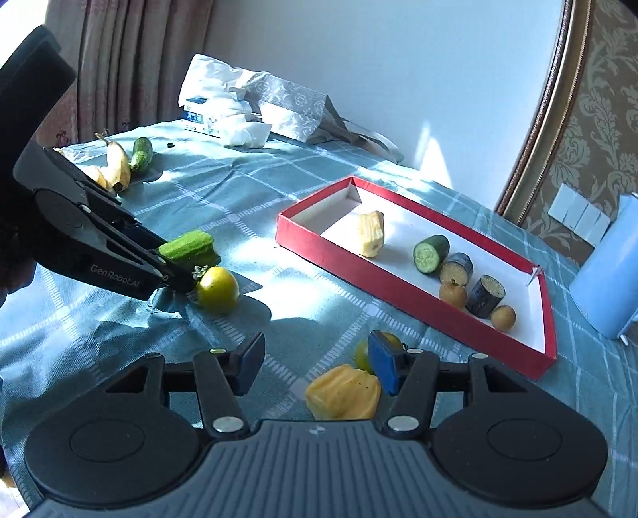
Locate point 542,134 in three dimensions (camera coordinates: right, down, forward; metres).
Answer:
(0.515, -0.299, 0.485)

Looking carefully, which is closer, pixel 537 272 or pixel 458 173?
pixel 537 272

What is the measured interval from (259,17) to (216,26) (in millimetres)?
241

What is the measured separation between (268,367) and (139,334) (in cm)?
9.7

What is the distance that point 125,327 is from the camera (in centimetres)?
18.5

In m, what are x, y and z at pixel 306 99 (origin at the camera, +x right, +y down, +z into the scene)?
(-0.019, -0.350, 0.563)

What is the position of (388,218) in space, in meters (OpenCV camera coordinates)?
(0.101, -0.065, 0.406)

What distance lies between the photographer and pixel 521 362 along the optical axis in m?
0.221

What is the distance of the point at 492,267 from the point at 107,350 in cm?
43.9

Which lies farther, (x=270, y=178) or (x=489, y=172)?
(x=489, y=172)

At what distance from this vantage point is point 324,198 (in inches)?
14.68

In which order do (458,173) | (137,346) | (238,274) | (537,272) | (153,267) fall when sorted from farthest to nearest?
(458,173)
(537,272)
(238,274)
(137,346)
(153,267)

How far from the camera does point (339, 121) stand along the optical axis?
24.71 inches

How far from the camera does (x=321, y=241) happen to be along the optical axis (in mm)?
275

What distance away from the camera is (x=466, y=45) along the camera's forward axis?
1.768 ft

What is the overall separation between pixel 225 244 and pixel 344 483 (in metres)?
0.272

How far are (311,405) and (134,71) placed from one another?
3.860ft

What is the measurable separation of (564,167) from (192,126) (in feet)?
2.821

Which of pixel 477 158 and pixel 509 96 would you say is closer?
pixel 509 96

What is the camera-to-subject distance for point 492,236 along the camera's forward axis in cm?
46.4

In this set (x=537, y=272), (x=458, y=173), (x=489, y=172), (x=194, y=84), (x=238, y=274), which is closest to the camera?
(x=238, y=274)

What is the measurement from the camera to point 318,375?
7.88 inches

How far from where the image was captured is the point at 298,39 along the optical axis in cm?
78.2
